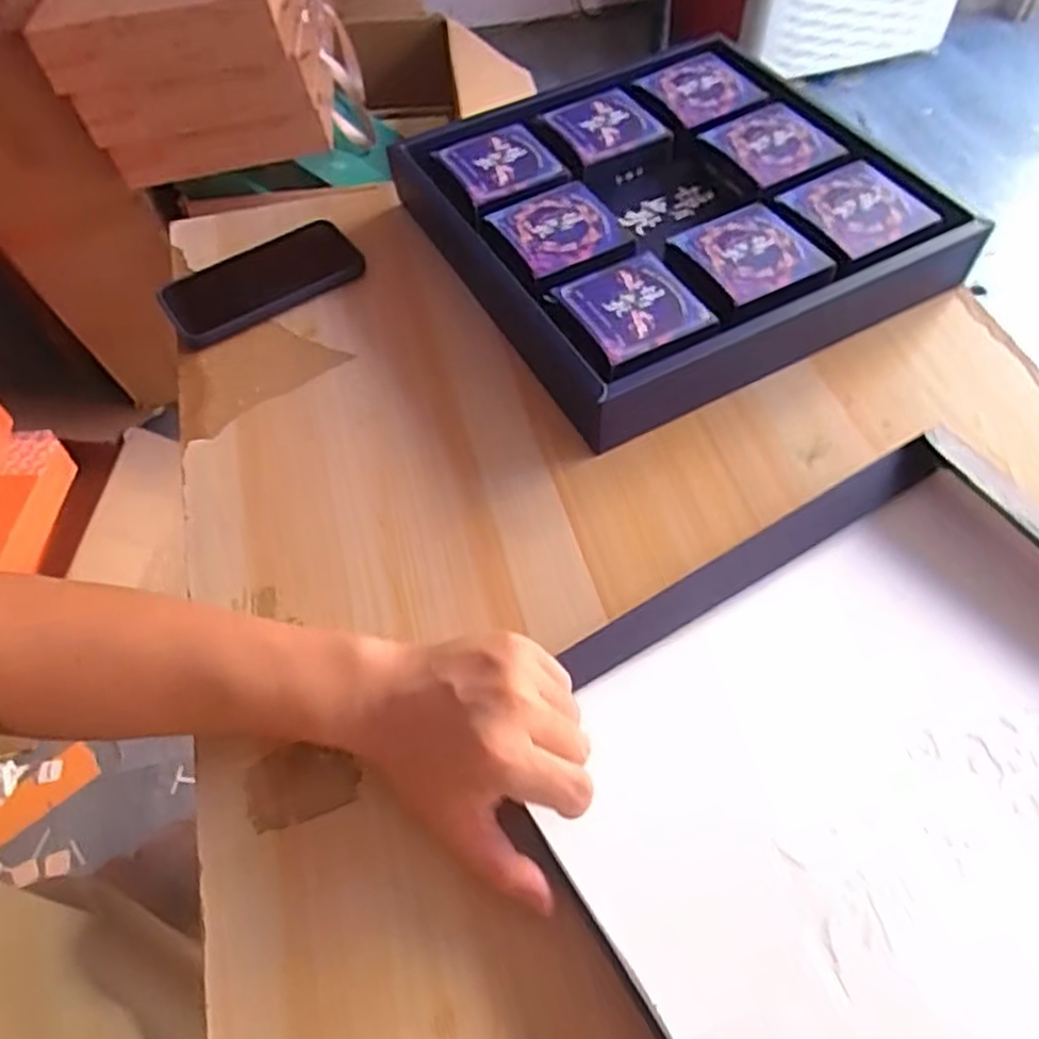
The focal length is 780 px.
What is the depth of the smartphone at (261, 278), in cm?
65.8
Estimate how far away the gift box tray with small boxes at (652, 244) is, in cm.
64.4
